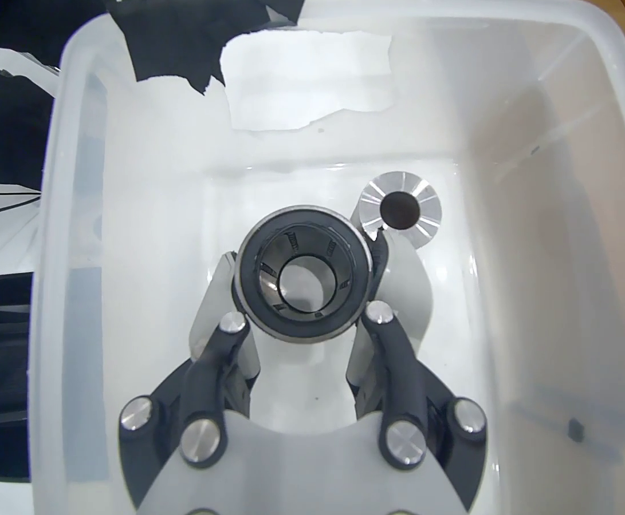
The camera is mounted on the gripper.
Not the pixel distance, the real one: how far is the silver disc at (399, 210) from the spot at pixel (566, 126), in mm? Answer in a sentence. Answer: A straight line from the silver disc at (399, 210) to the spot at pixel (566, 126) would be 75 mm long.
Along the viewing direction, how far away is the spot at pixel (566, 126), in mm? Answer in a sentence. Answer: From where the picture was taken, the spot at pixel (566, 126) is about 103 mm away.
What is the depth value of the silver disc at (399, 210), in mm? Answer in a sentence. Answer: As far as I can tell, the silver disc at (399, 210) is 123 mm from the camera.
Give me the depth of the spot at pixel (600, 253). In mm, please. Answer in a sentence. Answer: In camera coordinates, the spot at pixel (600, 253) has a depth of 94 mm.
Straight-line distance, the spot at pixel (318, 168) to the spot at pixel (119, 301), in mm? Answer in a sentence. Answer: The segment joining the spot at pixel (318, 168) and the spot at pixel (119, 301) has a length of 131 mm.
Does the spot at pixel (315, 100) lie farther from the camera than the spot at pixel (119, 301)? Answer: yes
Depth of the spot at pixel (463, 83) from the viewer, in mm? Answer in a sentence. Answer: In camera coordinates, the spot at pixel (463, 83) has a depth of 118 mm.
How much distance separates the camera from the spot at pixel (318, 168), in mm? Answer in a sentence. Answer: Along the camera's viewing axis, the spot at pixel (318, 168) is 178 mm out.
